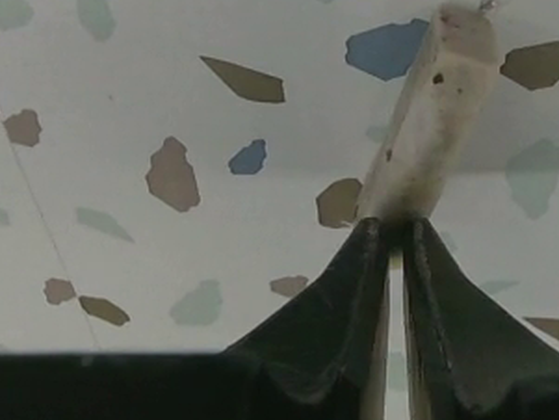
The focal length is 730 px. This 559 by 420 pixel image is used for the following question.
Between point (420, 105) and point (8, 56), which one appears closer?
point (420, 105)

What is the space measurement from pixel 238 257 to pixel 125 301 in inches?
1.42

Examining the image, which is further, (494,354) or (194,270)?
(194,270)

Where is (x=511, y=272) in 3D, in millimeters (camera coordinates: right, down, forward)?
(58, 16, 179)

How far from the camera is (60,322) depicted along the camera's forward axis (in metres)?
0.213

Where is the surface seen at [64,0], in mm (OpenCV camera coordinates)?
(-42, -41, 149)

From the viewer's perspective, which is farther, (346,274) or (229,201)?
(229,201)

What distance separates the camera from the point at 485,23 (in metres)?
0.134

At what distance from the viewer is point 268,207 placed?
0.176 metres

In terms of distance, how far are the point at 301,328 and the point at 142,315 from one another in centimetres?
12.1

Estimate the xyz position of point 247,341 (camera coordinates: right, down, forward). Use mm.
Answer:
(-3, 15, 90)

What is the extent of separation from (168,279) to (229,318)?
2.0 centimetres

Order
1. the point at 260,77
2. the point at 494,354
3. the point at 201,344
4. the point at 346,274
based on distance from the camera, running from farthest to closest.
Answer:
the point at 201,344, the point at 260,77, the point at 346,274, the point at 494,354

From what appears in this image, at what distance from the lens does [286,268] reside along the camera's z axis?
188 millimetres

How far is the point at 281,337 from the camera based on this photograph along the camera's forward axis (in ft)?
0.294

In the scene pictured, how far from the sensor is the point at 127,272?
0.197m

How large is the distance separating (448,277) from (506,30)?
0.058m

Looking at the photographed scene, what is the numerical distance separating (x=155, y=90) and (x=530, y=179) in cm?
8.5

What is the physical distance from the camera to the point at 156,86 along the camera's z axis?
159 millimetres

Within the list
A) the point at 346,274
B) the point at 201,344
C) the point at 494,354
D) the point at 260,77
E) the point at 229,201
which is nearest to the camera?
the point at 494,354

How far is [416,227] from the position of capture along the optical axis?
141mm

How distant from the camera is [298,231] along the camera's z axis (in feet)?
0.590

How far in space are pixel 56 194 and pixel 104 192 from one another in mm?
12
